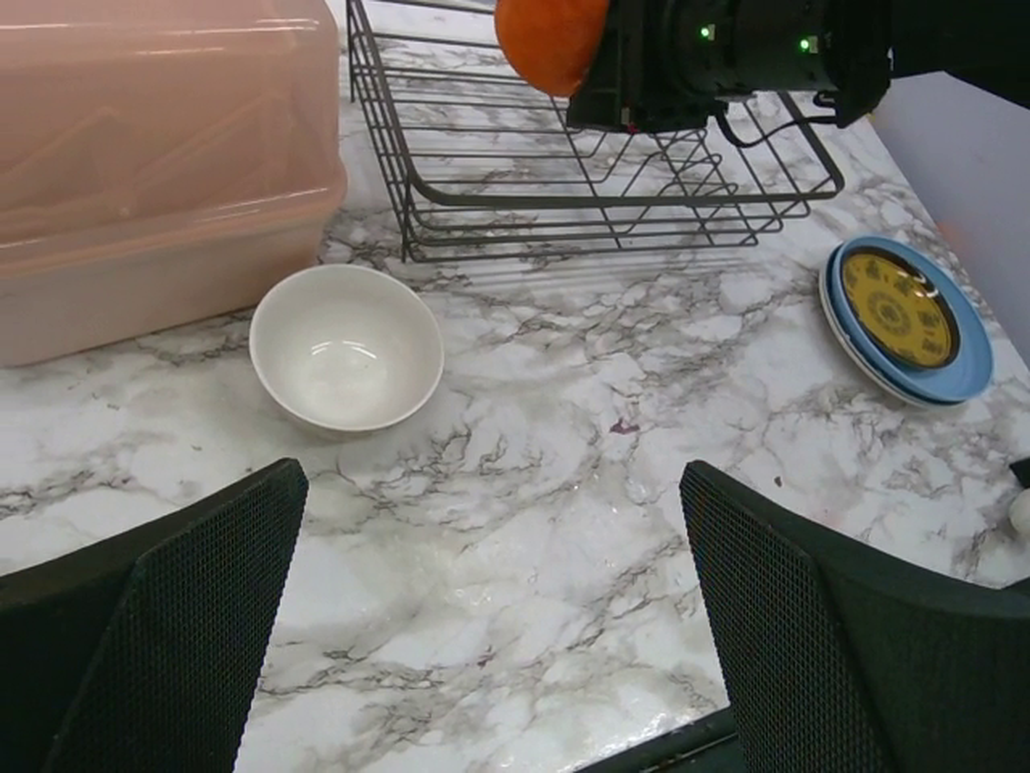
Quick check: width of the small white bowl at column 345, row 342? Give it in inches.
Approx. 4.5 in
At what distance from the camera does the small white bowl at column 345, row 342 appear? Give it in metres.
Approx. 0.436 m
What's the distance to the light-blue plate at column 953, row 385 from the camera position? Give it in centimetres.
Approx. 61.6 cm
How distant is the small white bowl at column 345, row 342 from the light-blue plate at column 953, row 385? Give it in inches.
Approx. 22.8 in
